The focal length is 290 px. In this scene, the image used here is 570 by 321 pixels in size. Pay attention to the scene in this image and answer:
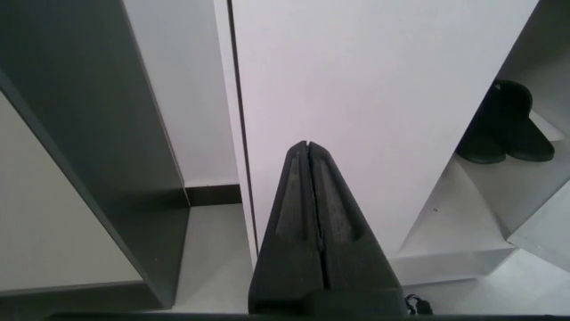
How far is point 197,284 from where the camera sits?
22.29 inches

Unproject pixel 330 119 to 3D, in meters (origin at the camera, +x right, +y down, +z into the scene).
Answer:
(0.042, -0.040, 0.266)

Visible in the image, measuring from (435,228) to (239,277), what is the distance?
14.90 inches

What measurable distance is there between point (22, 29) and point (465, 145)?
1.526 ft

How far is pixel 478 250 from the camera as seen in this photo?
492mm

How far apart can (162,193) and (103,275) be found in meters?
0.154

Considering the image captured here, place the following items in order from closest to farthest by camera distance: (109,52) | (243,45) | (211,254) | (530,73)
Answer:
(243,45) < (109,52) < (530,73) < (211,254)

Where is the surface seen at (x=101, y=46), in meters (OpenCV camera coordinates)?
(-0.214, -0.137, 0.339)

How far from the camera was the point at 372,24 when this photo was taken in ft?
0.694

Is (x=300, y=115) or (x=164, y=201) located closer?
(x=300, y=115)

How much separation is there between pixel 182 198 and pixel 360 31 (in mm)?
532

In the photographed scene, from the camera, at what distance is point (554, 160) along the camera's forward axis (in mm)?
411

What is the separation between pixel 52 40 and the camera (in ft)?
0.849

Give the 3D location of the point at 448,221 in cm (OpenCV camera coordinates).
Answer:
(29.5, 10.3, 52.4)

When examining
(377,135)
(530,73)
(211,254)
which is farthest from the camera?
(211,254)

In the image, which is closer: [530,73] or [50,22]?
[50,22]

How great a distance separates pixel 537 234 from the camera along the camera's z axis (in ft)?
1.493

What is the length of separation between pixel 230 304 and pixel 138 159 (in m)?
0.314

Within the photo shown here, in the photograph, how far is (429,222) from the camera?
522mm

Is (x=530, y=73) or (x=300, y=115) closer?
(x=300, y=115)

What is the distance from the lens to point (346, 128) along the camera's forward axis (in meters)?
0.275

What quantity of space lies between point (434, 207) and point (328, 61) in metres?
0.431

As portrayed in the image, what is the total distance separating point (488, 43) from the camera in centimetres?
23.2
